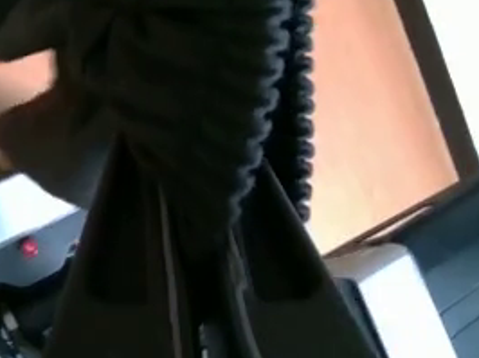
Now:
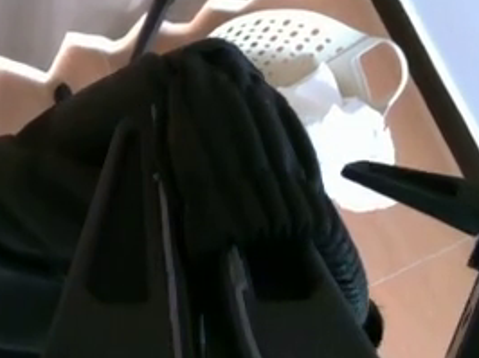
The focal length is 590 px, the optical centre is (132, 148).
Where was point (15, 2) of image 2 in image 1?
out of view
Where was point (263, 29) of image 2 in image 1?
out of view
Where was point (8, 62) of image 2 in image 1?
out of view
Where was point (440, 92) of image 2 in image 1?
out of view
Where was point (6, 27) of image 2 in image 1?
out of view
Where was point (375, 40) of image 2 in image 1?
out of view
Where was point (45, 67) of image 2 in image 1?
out of view
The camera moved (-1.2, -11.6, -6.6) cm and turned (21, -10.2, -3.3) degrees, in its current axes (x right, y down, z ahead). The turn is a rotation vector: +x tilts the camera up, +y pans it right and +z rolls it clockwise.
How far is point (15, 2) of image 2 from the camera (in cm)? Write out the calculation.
Same point in image 1: out of view, so can't triangulate
Depth ≈ 115.8 cm
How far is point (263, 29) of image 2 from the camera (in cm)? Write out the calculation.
Same point in image 1: out of view, so can't triangulate
Depth ≈ 131.8 cm
